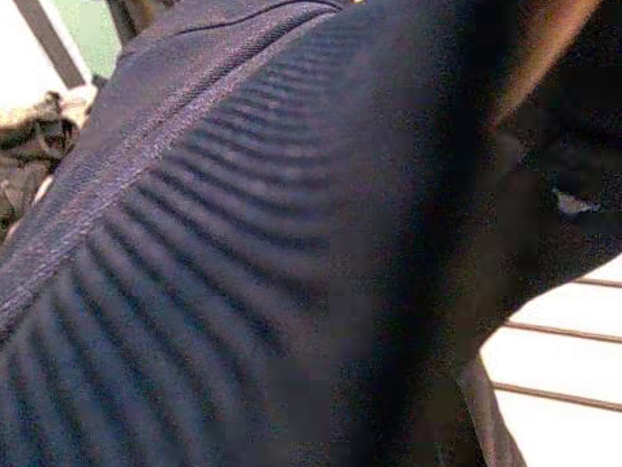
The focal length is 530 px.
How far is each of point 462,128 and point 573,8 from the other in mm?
25

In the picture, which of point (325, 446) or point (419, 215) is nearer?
point (325, 446)

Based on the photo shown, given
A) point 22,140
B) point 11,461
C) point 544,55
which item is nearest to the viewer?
point 11,461

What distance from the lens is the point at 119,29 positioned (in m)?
0.46

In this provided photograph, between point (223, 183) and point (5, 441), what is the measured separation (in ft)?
0.14

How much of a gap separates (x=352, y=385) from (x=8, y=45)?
1.26 m

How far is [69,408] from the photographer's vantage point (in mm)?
63

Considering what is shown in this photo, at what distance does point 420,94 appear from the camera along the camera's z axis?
0.299 ft

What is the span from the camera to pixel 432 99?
0.09 meters

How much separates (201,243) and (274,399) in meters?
0.02

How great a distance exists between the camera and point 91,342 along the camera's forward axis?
6.7 cm

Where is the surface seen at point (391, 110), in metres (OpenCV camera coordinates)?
(0.014, -0.021, 0.090)

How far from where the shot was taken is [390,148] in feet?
0.29

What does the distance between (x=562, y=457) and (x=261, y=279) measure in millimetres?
909

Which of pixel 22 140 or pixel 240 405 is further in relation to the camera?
pixel 22 140

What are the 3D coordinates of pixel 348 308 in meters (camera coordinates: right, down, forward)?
(0.006, 0.011, 0.081)

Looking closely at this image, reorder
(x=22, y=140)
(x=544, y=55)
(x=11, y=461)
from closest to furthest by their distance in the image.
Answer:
1. (x=11, y=461)
2. (x=544, y=55)
3. (x=22, y=140)

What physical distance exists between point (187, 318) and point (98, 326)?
0.038 feet

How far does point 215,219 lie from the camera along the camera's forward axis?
7.7cm

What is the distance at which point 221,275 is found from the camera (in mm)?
73

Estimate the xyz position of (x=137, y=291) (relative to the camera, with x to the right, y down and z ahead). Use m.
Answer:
(-0.023, 0.008, 0.070)

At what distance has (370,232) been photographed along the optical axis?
0.283 feet
